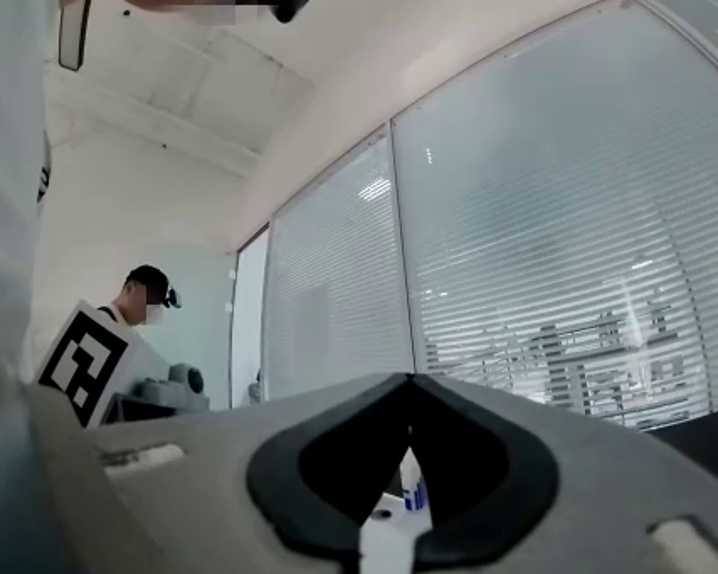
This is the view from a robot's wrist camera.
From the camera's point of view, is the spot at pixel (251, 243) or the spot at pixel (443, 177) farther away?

The spot at pixel (251, 243)

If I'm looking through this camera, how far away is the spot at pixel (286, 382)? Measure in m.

Approx. 1.374 m

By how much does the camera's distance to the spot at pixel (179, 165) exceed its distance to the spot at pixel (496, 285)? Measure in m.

Approx. 1.638 m

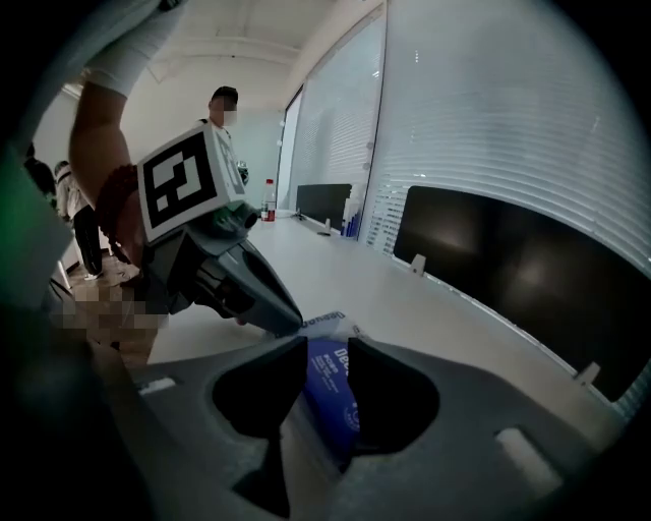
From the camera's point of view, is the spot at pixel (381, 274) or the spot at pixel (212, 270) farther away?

The spot at pixel (381, 274)

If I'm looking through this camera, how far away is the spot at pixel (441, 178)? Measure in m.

Approx. 0.344 m

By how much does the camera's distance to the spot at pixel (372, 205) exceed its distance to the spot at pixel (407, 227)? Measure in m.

Approx. 0.157 m

